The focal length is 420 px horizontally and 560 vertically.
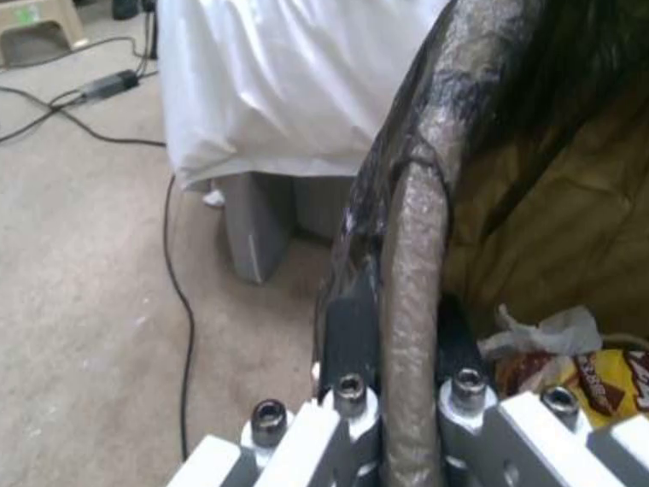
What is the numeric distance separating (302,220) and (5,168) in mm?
754

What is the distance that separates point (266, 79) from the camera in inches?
20.03

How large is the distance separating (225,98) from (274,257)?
28.0 cm

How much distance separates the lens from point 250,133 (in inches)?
21.39

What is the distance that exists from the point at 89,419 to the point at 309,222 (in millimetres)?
430

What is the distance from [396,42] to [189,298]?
479mm

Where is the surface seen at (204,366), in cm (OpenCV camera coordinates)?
(-17.9, 14.0, 63.1)

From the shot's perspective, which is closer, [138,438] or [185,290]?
[138,438]

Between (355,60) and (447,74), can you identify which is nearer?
(447,74)

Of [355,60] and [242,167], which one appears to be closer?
[355,60]

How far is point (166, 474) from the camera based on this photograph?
1.717 ft

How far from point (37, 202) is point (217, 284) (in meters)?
0.490

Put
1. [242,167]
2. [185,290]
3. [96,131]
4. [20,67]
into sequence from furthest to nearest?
[20,67] → [96,131] → [185,290] → [242,167]

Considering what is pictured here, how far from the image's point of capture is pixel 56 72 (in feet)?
4.714

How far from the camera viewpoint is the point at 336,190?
2.454ft

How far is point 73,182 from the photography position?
3.255ft

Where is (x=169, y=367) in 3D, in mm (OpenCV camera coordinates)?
(-233, 141, 634)

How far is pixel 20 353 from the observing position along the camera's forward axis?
65.9cm

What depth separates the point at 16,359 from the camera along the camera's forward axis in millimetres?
651

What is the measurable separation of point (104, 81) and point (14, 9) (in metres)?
0.395

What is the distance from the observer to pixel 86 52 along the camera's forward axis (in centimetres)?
156.2

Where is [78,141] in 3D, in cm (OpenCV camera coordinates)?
(-63.7, -19.7, 112.4)

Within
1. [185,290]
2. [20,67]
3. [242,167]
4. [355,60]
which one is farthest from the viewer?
[20,67]
